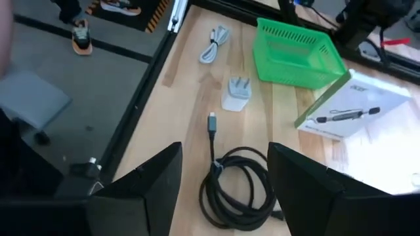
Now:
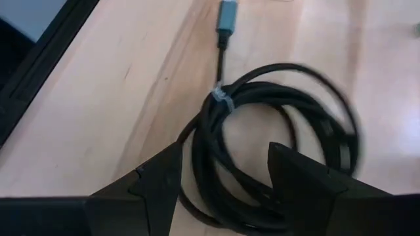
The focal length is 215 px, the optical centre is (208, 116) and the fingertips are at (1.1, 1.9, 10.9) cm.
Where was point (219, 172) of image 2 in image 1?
[221, 202]
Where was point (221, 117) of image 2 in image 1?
[219, 174]
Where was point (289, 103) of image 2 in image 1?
[247, 165]
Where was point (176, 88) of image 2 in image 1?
[192, 161]
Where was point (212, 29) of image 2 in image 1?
[205, 130]
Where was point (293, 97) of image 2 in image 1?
[248, 162]
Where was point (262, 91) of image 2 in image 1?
[235, 160]
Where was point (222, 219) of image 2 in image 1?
[228, 222]
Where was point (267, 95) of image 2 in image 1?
[237, 162]
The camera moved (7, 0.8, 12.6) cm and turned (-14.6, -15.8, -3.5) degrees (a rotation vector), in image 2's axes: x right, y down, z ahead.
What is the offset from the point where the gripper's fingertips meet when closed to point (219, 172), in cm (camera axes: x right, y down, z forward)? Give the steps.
In image 1: (221, 202)
Lens distortion: small
Without the rotation = (221, 202) rotated by (14.6, 15.8, 3.5) degrees = (277, 148)
Shift in x = 277 - 219 = 58 px
Pixels from centre = 277 - 208 = 69 px
Depth = (focal length · move right - pixels from centre · move ahead) / shift = (215 · 7 - 69 · 12.6) / 58 = (1505 - 869.4) / 58 = 635.6 / 58 = 11.0 cm
Right of the camera = (x - centre x) · depth / focal length = (219 - 208) · 11.0 / 215 = 0.6 cm
Down from the camera = (y - centre y) · depth / focal length = (172 - 116) · 11.0 / 215 = 2.9 cm
Offset = (right, down, depth) - fingertips = (0.6, 2.9, 11.0) - (1.1, 1.9, 10.9) = (-0.5, 1.0, 0.1) cm
Would the fingertips close on that exact spot? yes
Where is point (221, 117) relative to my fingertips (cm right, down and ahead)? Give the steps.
In image 1: (219, 174)
Lens distortion: small
Without the rotation = (219, 174) rotated by (14.6, 15.8, 3.5) degrees = (278, 121)
Shift in x = 278 - 221 = 57 px
Pixels from centre = 278 - 208 = 70 px
Depth = (focal length · move right - pixels from centre · move ahead) / shift = (215 · 7 - 70 · 12.6) / 57 = (1505 - 882) / 57 = 623 / 57 = 10.9 cm
Right of the camera = (x - centre x) · depth / focal length = (221 - 208) · 10.9 / 215 = 0.7 cm
Down from the camera = (y - centre y) · depth / focal length = (117 - 116) · 10.9 / 215 = 0.1 cm
Offset = (right, down, depth) - fingertips = (0.7, 0.1, 10.9) - (1.1, 1.9, 10.9) = (-0.4, -1.8, 0.0) cm
Would the fingertips close on that exact spot? maybe
